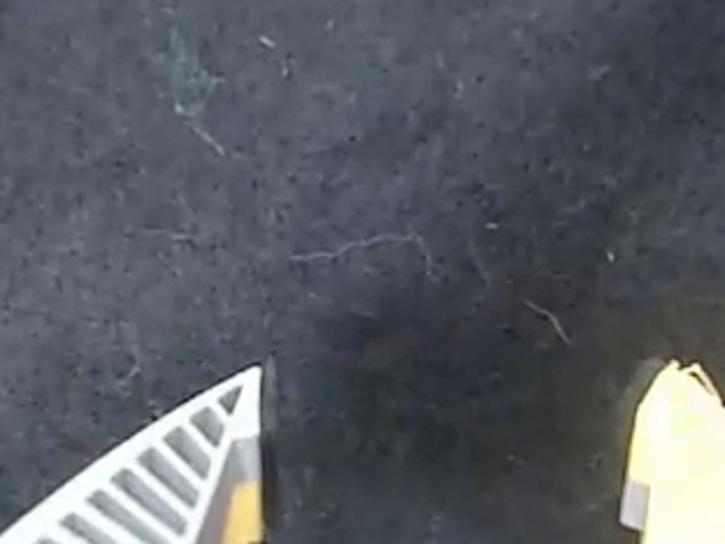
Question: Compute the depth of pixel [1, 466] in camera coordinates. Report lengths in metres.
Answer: 0.150 m

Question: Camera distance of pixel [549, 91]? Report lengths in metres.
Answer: 0.134 m

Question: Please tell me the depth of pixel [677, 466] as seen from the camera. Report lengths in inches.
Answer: 4.3 in

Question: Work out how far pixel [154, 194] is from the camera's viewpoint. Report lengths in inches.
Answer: 5.5 in

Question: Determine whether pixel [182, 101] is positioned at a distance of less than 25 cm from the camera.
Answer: yes

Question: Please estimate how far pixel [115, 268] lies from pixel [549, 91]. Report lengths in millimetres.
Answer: 62 mm

